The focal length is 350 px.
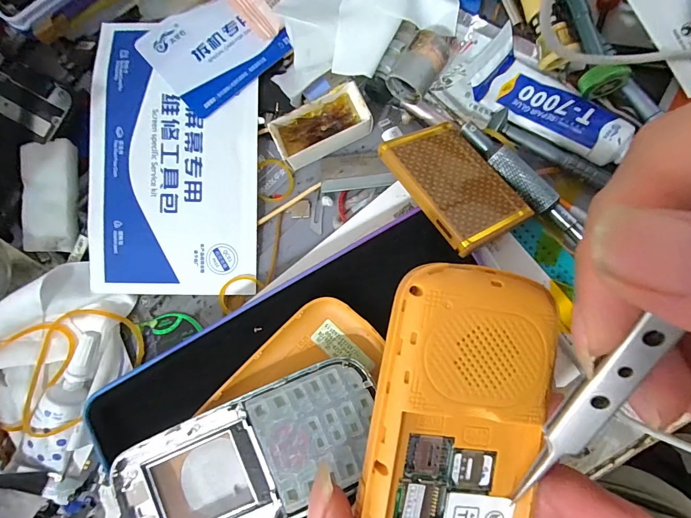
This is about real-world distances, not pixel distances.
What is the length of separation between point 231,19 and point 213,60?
0.077 ft

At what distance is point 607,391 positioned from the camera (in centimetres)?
8.3

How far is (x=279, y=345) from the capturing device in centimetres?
15.6

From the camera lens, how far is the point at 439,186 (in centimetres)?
14.7

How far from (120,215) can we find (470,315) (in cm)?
17.1

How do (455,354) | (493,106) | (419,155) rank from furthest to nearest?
(493,106), (419,155), (455,354)

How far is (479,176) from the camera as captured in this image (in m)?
0.156

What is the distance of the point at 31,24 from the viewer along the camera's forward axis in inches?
7.20

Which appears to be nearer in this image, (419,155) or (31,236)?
(419,155)

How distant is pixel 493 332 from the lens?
99 millimetres

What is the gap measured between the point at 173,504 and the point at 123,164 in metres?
0.160

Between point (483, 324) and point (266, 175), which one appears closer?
point (483, 324)

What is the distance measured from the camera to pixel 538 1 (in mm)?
166

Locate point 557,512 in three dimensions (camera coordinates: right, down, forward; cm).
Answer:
(6.4, 7.7, 10.5)

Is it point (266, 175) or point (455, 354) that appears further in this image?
point (266, 175)

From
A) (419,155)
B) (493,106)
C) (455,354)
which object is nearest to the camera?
(455,354)

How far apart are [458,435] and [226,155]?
16.1 cm

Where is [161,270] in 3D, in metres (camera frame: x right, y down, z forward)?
(-0.093, 0.006, 0.179)

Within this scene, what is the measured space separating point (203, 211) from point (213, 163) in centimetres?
2.5

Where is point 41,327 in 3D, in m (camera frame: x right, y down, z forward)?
(-0.153, 0.034, 0.178)

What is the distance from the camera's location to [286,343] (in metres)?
0.157

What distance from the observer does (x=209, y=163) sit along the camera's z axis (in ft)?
0.592

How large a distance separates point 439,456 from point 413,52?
157 mm
